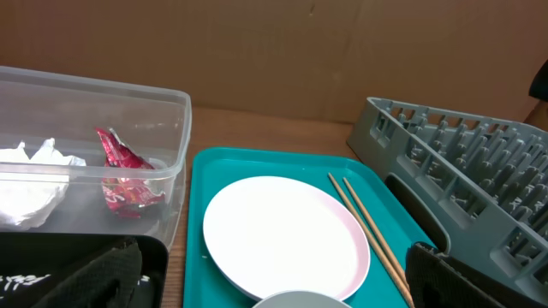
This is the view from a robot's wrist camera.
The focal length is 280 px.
In the approach direction, what's the distance between the fingertips and the red sauce packet?
A) 12 centimeters
B) 20 centimeters
=> A
Determine the left-right offset of the teal tray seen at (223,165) from the fingertips.
A) 8 centimeters right
B) 8 centimeters left
=> B
Is it a move to the right to line the TCP up with the red sauce packet?
A) Yes
B) No
=> B
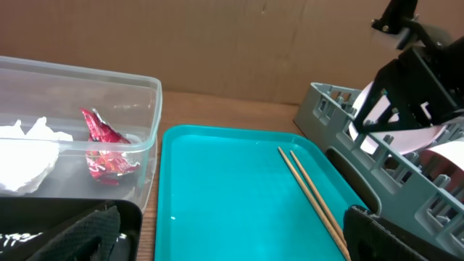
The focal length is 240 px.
In the approach direction, what's the distance between the fingertips and the paper seen at (30,156)?
A) 5 centimeters
B) 11 centimeters
=> B
Determine the left-right offset of the paper seen at (30,156) from the fingertips.
A) 18 centimeters right
B) 18 centimeters left
=> B
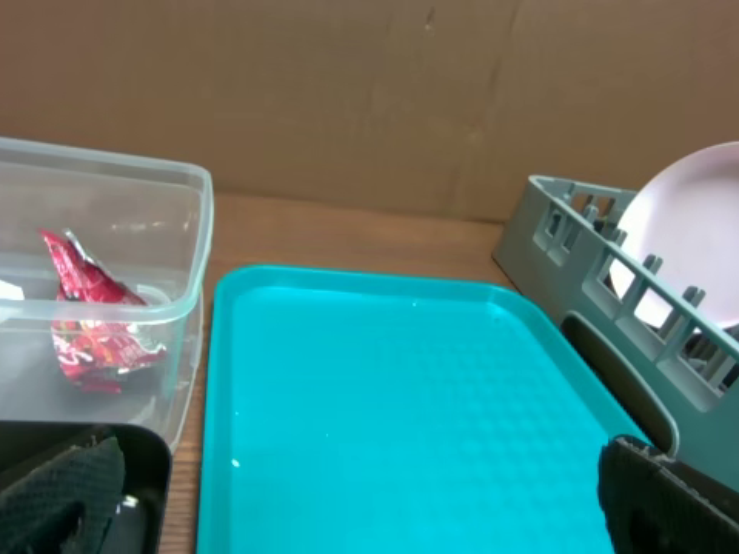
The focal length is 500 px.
In the approach direction, what's the distance between the fingertips and the teal tray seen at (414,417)?
A) 85 centimeters
B) 41 centimeters
C) 19 centimeters
=> C
Determine the left-right offset of the teal tray from the fingertips.
A) 4 centimeters right
B) 4 centimeters left
=> A
